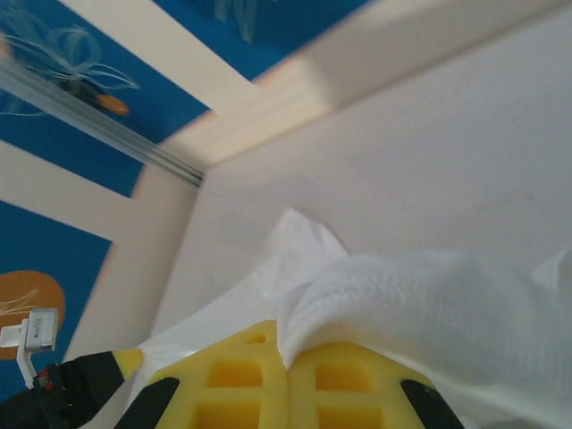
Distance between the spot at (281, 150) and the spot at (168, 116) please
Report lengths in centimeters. About 25.7 cm apart.
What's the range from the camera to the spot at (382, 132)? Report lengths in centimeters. It's about 49.6 cm away.
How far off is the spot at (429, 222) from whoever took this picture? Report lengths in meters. It's roughly 0.385 m from the lens.
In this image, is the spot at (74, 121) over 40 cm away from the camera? Yes.
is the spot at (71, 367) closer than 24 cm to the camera No.
